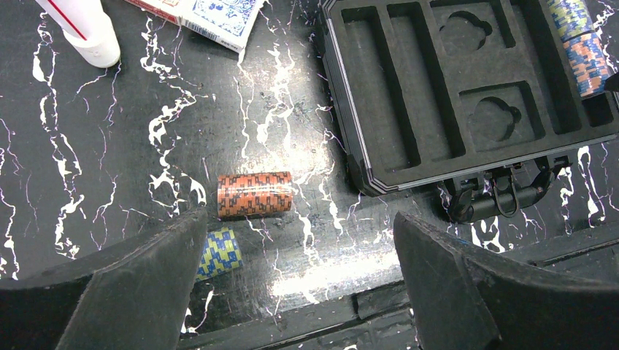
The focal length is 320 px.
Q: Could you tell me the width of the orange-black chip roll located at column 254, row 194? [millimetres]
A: I'd put it at 39 mm.
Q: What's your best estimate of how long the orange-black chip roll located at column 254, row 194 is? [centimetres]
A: 6.7 cm end to end.
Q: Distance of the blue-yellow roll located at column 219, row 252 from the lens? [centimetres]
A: It's roughly 27.3 cm from the lens.
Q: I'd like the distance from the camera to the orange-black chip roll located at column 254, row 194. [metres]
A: 0.286 m from the camera.
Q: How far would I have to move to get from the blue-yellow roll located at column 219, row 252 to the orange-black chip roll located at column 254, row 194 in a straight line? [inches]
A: Looks like 2.3 in.
